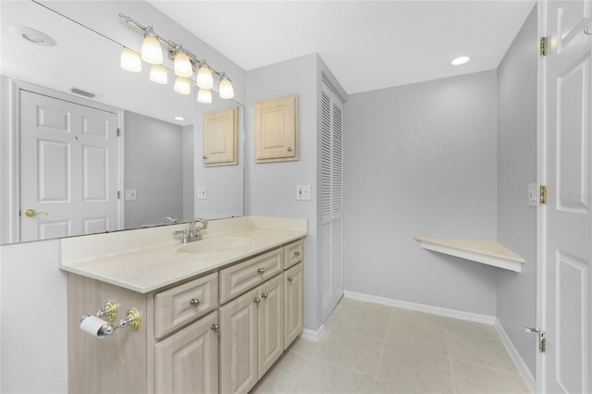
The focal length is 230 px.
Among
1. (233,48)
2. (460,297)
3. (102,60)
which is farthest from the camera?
(460,297)

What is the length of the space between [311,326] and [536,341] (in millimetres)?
1388

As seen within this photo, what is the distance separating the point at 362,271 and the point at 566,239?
1.74m

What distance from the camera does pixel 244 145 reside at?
2.09 meters

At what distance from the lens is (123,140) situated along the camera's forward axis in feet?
4.00

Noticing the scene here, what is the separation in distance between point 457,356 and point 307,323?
1.12 m

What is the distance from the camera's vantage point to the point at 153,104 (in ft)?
4.52

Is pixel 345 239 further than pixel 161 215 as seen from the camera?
Yes

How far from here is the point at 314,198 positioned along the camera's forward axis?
6.01 ft

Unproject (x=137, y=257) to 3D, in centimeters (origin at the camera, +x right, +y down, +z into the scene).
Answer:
(-78, 30, 112)

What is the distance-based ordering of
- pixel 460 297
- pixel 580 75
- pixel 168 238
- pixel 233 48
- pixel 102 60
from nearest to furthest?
pixel 580 75, pixel 102 60, pixel 168 238, pixel 233 48, pixel 460 297

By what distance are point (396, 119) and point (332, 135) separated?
0.73 meters

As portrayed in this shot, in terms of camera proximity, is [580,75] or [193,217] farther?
[193,217]

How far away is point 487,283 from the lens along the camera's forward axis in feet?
6.89

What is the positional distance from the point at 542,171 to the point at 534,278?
2.10ft

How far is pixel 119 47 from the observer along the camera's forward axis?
122 cm

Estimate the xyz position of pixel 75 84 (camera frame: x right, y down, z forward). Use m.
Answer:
(-1.02, -0.52, 1.06)

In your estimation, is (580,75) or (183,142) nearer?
(580,75)

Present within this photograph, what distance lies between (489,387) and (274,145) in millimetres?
2191

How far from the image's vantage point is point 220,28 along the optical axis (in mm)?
1564

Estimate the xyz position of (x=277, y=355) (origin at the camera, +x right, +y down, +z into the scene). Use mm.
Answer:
(-122, 1023, 1465)

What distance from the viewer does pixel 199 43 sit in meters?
1.67

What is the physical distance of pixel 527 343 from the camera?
1448mm
